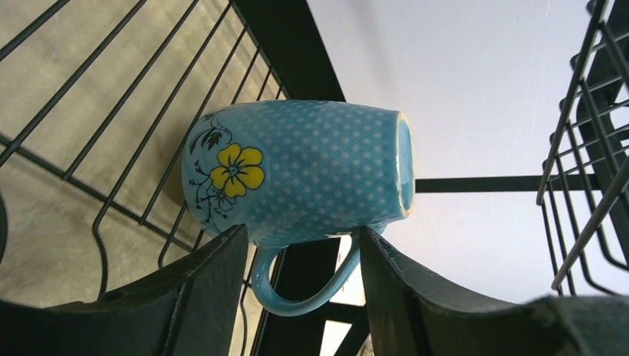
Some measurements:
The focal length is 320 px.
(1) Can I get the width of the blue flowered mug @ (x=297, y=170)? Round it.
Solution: The blue flowered mug @ (x=297, y=170): about 11 cm.
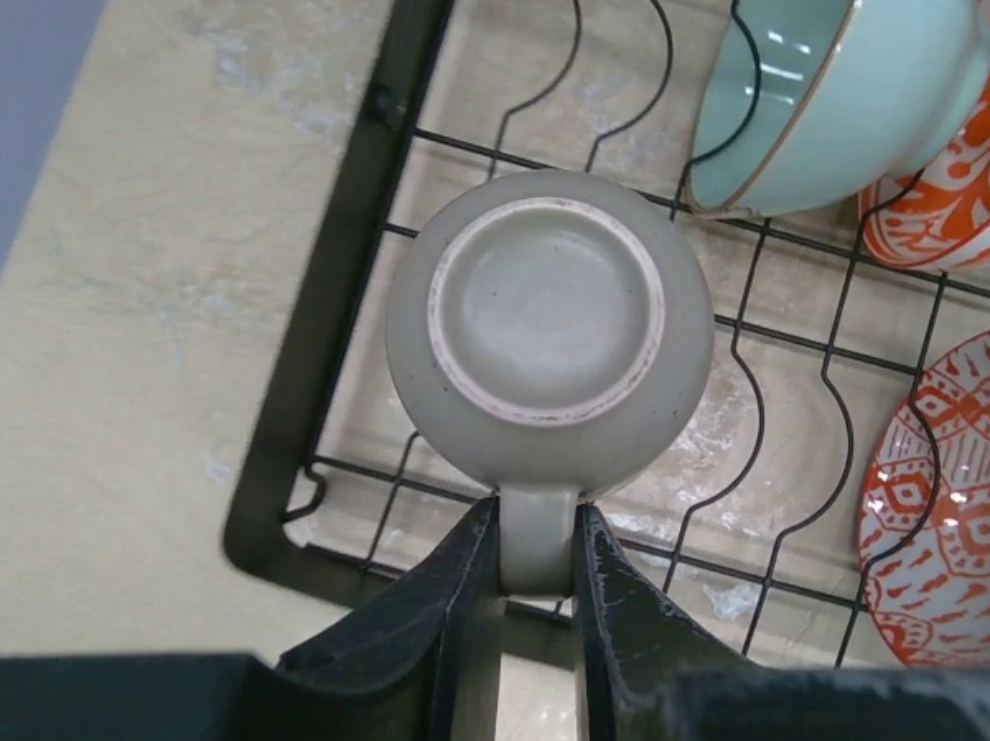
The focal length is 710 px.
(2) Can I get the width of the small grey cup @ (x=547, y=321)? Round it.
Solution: The small grey cup @ (x=547, y=321): about 6 cm.
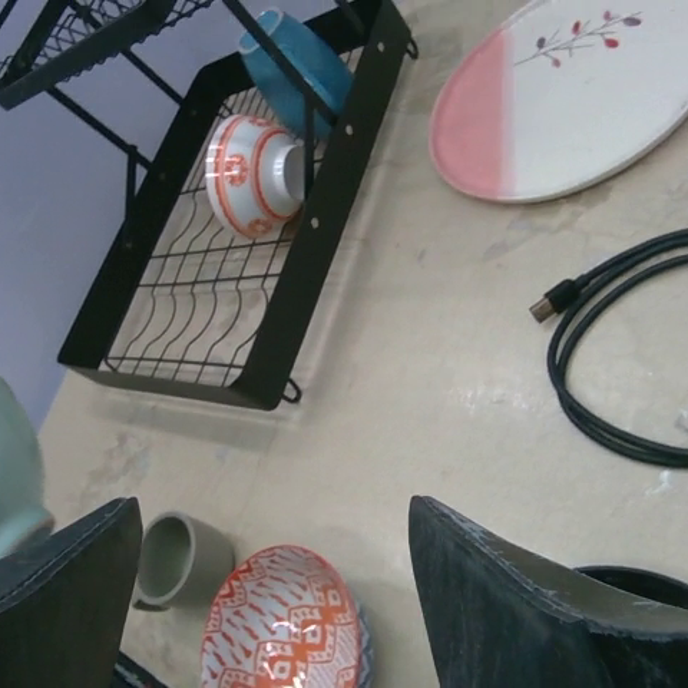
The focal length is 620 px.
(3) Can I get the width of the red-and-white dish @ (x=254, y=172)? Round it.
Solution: The red-and-white dish @ (x=254, y=172): about 8 cm.
